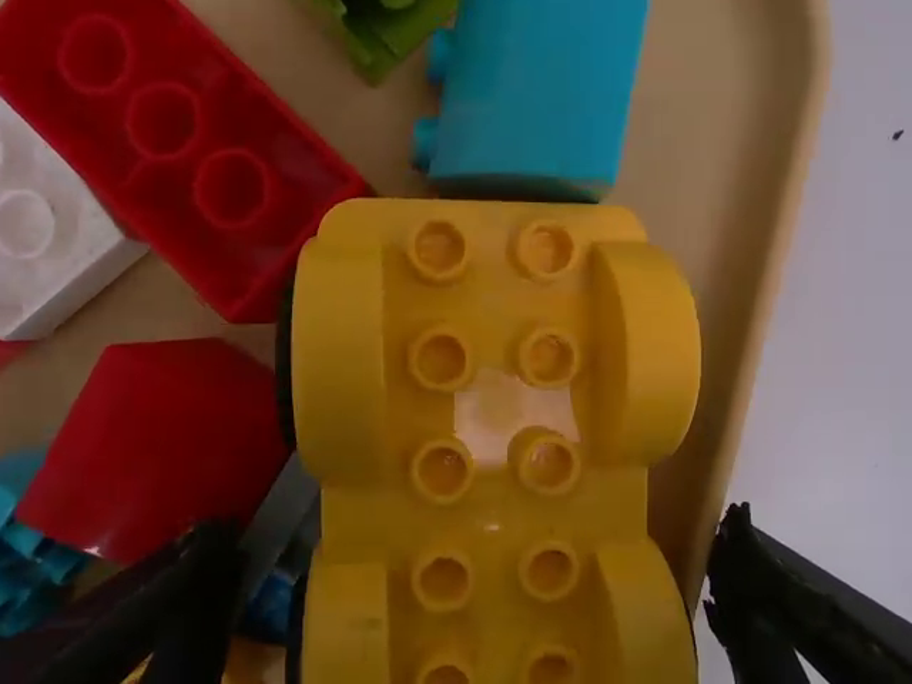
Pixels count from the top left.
**I need to point straight at the white block located at column 50, row 220. How much left/right, how much up/down in centimeters? Format: JSON Positive means right and up.**
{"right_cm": -7.7, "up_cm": 4.9}

**Left/right offset of the light-blue block located at column 540, row 93 with respect to the end effector in centimeters? Format: JSON Count right as positive.**
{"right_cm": 1.0}

**What's the forward offset of the white block located at column 50, row 220 from the fingertips along the tool axis in centimeters? Format: JSON**
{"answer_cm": 3.0}

**To grab the long red block located at column 164, row 120, do I steer left or right? Format: JSON**
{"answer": "left"}

**Say the move that gets the fingers lined up with the short red block located at column 164, row 443. Report lengths in centimeters. Format: JSON Count right and up as positive.**
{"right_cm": -4.9, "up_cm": 2.0}

